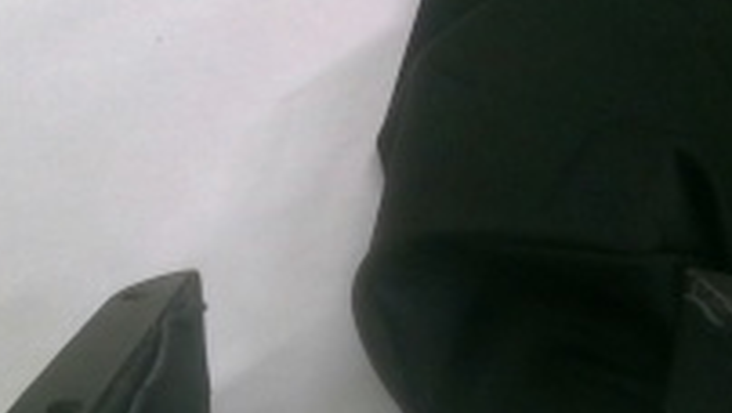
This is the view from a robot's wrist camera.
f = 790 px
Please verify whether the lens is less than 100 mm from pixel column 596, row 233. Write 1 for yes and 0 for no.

0

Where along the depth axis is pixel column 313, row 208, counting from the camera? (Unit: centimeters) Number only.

14.7

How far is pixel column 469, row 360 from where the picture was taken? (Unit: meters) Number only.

0.119

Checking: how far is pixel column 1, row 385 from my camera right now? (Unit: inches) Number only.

4.8

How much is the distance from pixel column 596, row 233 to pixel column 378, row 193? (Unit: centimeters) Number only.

4.0

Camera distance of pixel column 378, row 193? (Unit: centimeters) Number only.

15.0

